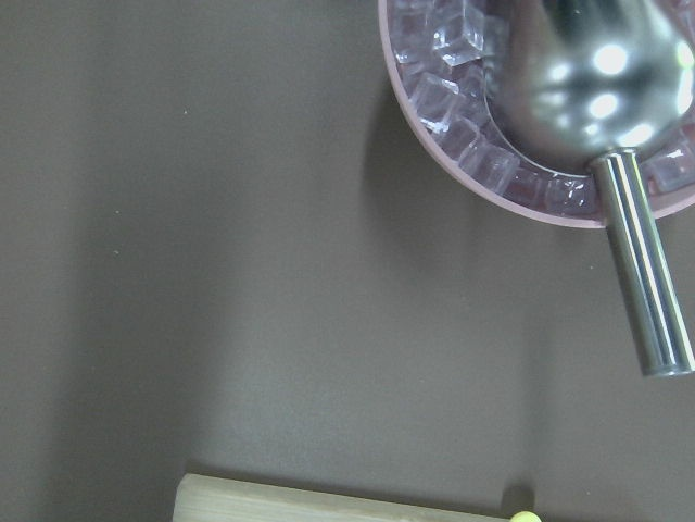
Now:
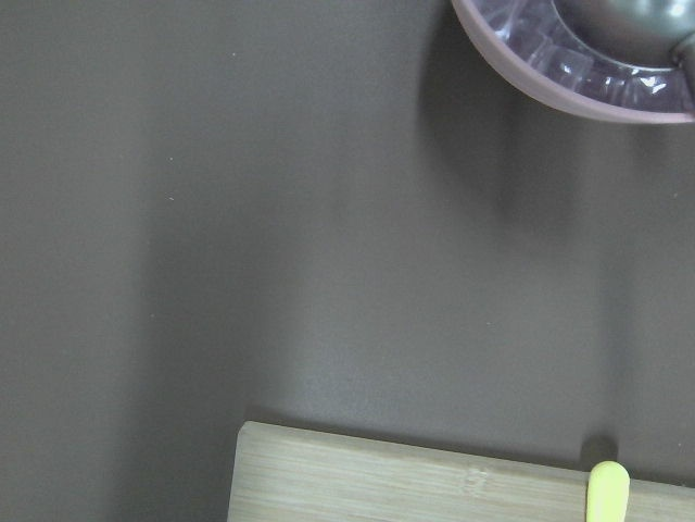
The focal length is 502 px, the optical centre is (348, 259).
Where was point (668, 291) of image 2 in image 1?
[582, 355]
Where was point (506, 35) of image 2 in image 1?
[445, 127]
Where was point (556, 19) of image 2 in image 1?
[489, 117]
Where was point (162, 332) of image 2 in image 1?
[102, 385]
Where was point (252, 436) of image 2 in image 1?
[191, 491]
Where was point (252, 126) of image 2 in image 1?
[201, 185]
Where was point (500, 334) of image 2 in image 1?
[432, 391]
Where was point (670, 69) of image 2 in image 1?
[585, 176]
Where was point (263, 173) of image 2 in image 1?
[211, 231]
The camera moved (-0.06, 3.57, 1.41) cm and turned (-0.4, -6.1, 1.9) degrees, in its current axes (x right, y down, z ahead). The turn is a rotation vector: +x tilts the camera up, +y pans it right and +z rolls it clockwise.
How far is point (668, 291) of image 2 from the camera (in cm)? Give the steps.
Match in image 1: (582, 355)
Lens distortion: small
Corrected for the turn = (582, 355) rotated by (0.4, 6.1, -1.9) degrees = (654, 348)
Parallax in y = 348 - 291 = 57 px
Pixels from centre = 348 - 259 = 89 px
Depth = (focal length · move down - pixels from centre · move ahead) / parallax = (502 · 3.57 - 89 · 1.41) / 57 = (1792.14 - 125.49) / 57 = 1666.65 / 57 = 29.2 cm
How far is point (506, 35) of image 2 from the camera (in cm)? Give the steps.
Match in image 1: (445, 127)
Lens distortion: small
Corrected for the turn = (445, 127) rotated by (0.4, 6.1, -1.9) degrees = (497, 116)
Parallax in y = 116 - 35 = 81 px
Pixels from centre = 116 - 259 = -143 px
Depth = (focal length · move down - pixels from centre · move ahead) / parallax = (502 · 3.57 - (-143) · 1.41) / 81 = (1792.14 - (-201.63)) / 81 = 1993.77 / 81 = 24.6 cm
